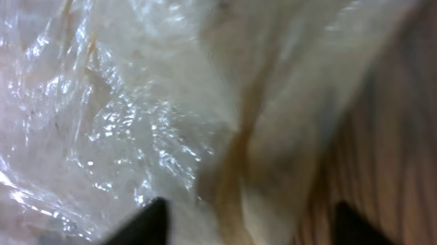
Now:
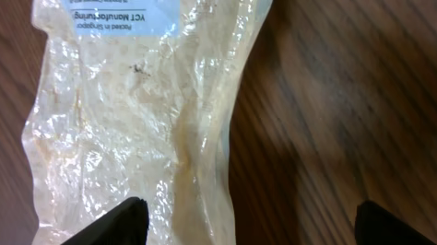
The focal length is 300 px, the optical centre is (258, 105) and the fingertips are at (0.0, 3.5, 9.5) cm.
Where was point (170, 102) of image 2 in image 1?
[247, 58]
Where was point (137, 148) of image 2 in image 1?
[179, 101]
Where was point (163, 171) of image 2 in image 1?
[212, 136]
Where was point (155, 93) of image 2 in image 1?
[234, 42]
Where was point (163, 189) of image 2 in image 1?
[206, 155]
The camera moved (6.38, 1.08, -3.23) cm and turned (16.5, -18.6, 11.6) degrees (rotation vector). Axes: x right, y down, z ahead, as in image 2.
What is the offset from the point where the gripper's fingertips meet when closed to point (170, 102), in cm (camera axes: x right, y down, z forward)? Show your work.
In image 1: (247, 58)
Lens distortion: small
Corrected for the turn = (247, 58) rotated by (-16.5, 18.6, -11.6) degrees = (346, 138)
Parallax in x = 346 − 170 = 176 px
Pixels from centre = 346 − 258 = 88 px
Depth = (focal length × move right − pixels from centre × move ahead) / parallax = (300 × 6.38 − 88 × (-3.23)) / 176 = (1914 − (-284.24)) / 176 = 2198.24 / 176 = 12.5 cm
Right of the camera = (x − centre x) × depth / focal length = (170 − 258) × 12.5 / 300 = -3.7 cm
Down from the camera = (y − centre y) × depth / focal length = (102 − 105) × 12.5 / 300 = -0.1 cm
From the fingertips = (right, down, depth) − fingertips = (-3.7, -0.1, 12.5) − (0.0, 3.5, 9.5) = (-3.7, -3.6, 3.0) cm
Would the fingertips close on that exact spot? no
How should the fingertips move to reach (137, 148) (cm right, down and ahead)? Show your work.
In image 1: (179, 101)
Lens distortion: small
Corrected for the turn = (179, 101) rotated by (-16.5, 18.6, -11.6) degrees = (287, 195)
Parallax in x = 287 − 137 = 150 px
Pixels from centre = 287 − 258 = 29 px
Depth = (focal length × move right − pixels from centre × move ahead) / parallax = (300 × 6.38 − 29 × (-3.23)) / 150 = (1914 − (-93.67)) / 150 = 2007.67 / 150 = 13.4 cm
Right of the camera = (x − centre x) × depth / focal length = (137 − 258) × 13.4 / 300 = -5.4 cm
Down from the camera = (y − centre y) × depth / focal length = (148 − 105) × 13.4 / 300 = 1.9 cm
From the fingertips = (right, down, depth) − fingertips = (-5.4, 1.9, 13.4) − (0.0, 3.5, 9.5) = (-5.4, -1.6, 3.9) cm
Would the fingertips close on that exact spot? no
